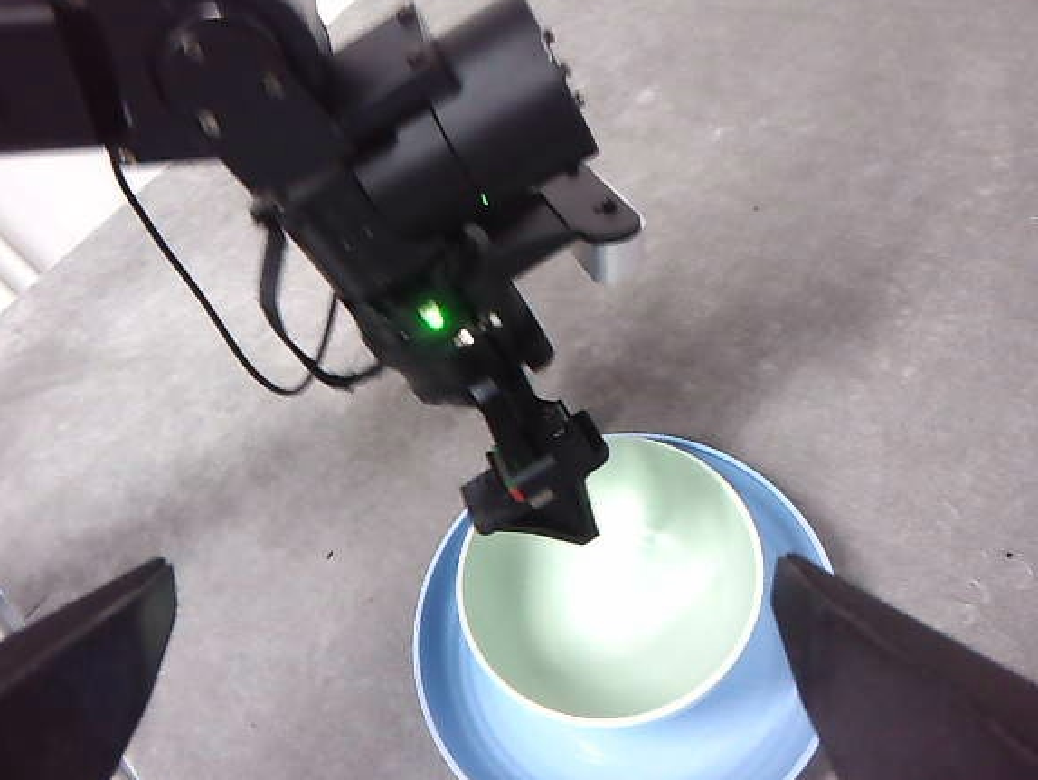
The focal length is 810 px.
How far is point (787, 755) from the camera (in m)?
0.331
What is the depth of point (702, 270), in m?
0.511
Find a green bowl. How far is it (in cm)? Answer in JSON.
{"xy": [617, 628], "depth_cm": 39.3}
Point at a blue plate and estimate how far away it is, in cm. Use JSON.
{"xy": [709, 764], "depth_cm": 34.8}
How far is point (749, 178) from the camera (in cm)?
54.2
